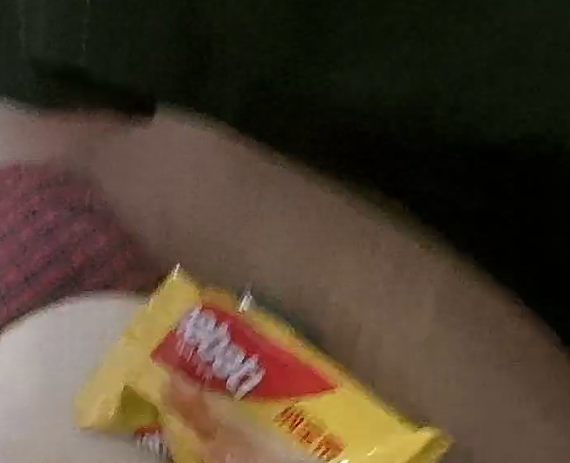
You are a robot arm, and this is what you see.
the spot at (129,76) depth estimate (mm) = 179
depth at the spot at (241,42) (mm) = 116
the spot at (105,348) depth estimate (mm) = 187
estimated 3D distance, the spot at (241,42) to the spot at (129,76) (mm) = 80
